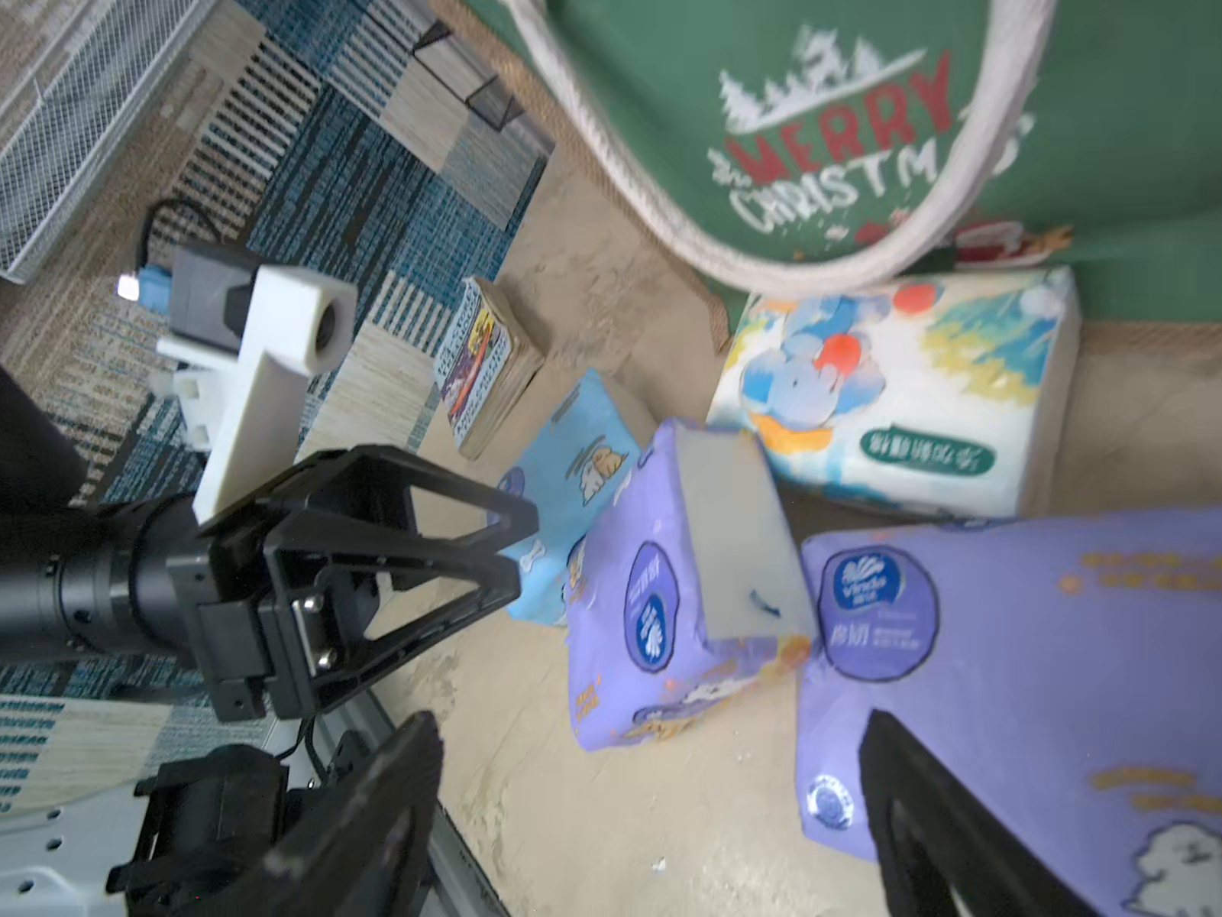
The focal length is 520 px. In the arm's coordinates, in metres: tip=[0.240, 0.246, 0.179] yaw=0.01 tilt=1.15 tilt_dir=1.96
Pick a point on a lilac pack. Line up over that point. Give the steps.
Lilac pack: pixel (1114, 663)
Where the gripper would land: (865, 770)
Offset right in the picture ≈ 0.070 m
Offset up in the picture ≈ 0.022 m
Picture right, in the arm's axes = (cos(yaw), sin(yaw)) = (cos(0.01), sin(0.01)) = (1.000, 0.010)
Picture up, in the arm's axes = (-sin(yaw), cos(yaw)) = (-0.010, 1.000)
Move = offset right * picture right + offset up * picture up = 0.070 * (1.000, 0.010) + 0.022 * (-0.010, 1.000) = (0.070, 0.023) m
Goal = tip + move = (0.240, 0.246) + (0.070, 0.023) = (0.310, 0.269) m
Length of the move = sqrt(0.070^2 + 0.023^2) = 0.074 m
Already lined up (within 0.02 m)? 0.074 >= 0.02, so no
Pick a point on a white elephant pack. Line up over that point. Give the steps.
White elephant pack: pixel (896, 390)
Where the gripper would land: (865, 770)
Offset right in the picture ≈ 0.038 m
Offset up in the picture ≈ 0.122 m
Picture right, in the arm's axes = (cos(yaw), sin(yaw)) = (cos(0.01), sin(0.01)) = (1.000, 0.010)
Picture up, in the arm's axes = (-sin(yaw), cos(yaw)) = (-0.010, 1.000)
Move = offset right * picture right + offset up * picture up = 0.038 * (1.000, 0.010) + 0.122 * (-0.010, 1.000) = (0.037, 0.122) m
Goal = tip + move = (0.240, 0.246) + (0.037, 0.122) = (0.277, 0.368) m
Length of the move = sqrt(0.037^2 + 0.122^2) = 0.127 m
Already lined up (within 0.02 m)? 0.127 >= 0.02, so no
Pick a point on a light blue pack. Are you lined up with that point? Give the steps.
Light blue pack: pixel (570, 472)
Where the gripper would land: (865, 770)
Offset right in the picture ≈ -0.153 m
Offset up in the picture ≈ 0.154 m
Picture right, in the arm's axes = (cos(yaw), sin(yaw)) = (cos(0.01), sin(0.01)) = (1.000, 0.010)
Picture up, in the arm's axes = (-sin(yaw), cos(yaw)) = (-0.010, 1.000)
Move = offset right * picture right + offset up * picture up = -0.153 * (1.000, 0.010) + 0.154 * (-0.010, 1.000) = (-0.155, 0.152) m
Goal = tip + move = (0.240, 0.246) + (-0.155, 0.152) = (0.085, 0.398) m
Length of the move = sqrt((-0.155)^2 + 0.152^2) = 0.217 m
Lined up (within 0.02 m)? 0.217 >= 0.02, so no
